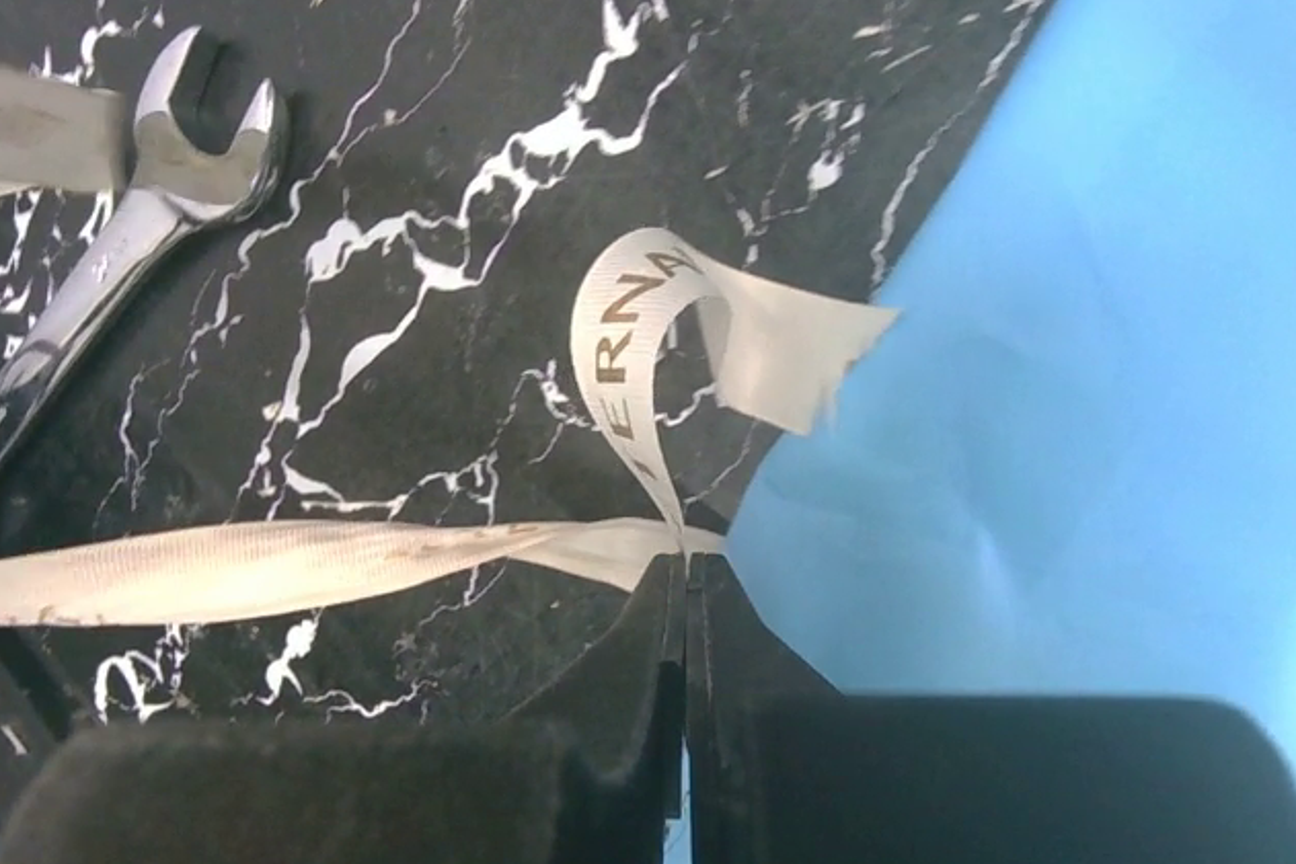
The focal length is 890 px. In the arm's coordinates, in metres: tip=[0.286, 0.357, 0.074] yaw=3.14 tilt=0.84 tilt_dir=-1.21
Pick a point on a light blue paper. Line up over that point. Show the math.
Light blue paper: at (1188, 468)
Going straight down, the gripper lands at: (755, 511)
Offset right in the image ≈ 0.080 m
Offset up in the image ≈ 0.018 m
Image right, in the arm's axes = (cos(yaw), sin(yaw)) = (cos(3.14), sin(3.14)) = (-1.000, 0.002)
Image up, in the arm's axes = (-sin(yaw), cos(yaw)) = (-0.002, -1.000)
Move = offset right × image right + offset up × image up = 0.080 × (-1.000, 0.002) + 0.018 × (-0.002, -1.000) = (-0.080, -0.018) m
New position = tip + move = (0.286, 0.357) + (-0.080, -0.018) = (0.206, 0.339) m
Distance to move = √((-0.080)² + (-0.018)²) = 0.082 m
Lined up to begin with (within 0.02 m)? 0.082 ≥ 0.02, so no
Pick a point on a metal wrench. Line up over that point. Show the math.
Metal wrench: at (196, 191)
Going straight down, the gripper lands at: (755, 511)
Offset right in the image ≈ -0.151 m
Offset up in the image ≈ 0.080 m
Image right, in the arm's axes = (cos(yaw), sin(yaw)) = (cos(3.14), sin(3.14)) = (-1.000, 0.002)
Image up, in the arm's axes = (-sin(yaw), cos(yaw)) = (-0.002, -1.000)
Move = offset right × image right + offset up × image up = -0.151 × (-1.000, 0.002) + 0.080 × (-0.002, -1.000) = (0.151, -0.080) m
New position = tip + move = (0.286, 0.357) + (0.151, -0.080) = (0.437, 0.277) m
Distance to move = √(0.151² + (-0.080)²) = 0.171 m
Lined up to begin with (within 0.02 m)? 0.171 ≥ 0.02, so no
